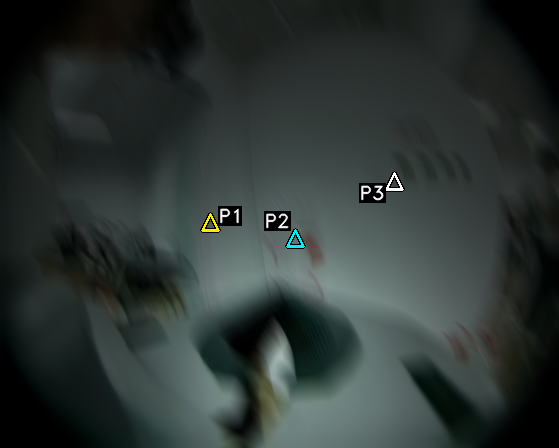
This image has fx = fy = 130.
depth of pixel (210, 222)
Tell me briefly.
33.8 inches, roughly.
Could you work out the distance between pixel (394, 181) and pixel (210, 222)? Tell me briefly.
Looks like 44.2 inches.
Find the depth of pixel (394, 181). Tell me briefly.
20.7 inches from the camera.
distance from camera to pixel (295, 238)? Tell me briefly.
Its depth is about 20.7 inches.
